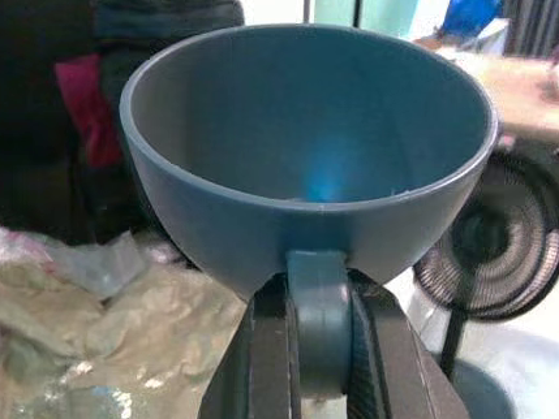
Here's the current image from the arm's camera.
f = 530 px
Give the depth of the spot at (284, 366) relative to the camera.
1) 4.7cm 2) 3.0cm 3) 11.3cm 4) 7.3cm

4

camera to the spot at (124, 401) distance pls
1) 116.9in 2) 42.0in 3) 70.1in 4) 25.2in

4

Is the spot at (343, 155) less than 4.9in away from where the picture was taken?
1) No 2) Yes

1

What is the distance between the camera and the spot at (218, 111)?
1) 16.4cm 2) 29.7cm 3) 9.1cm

1

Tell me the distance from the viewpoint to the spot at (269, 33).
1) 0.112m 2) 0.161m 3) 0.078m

2

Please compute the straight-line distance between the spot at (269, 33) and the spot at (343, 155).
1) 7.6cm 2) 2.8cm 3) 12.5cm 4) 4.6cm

4

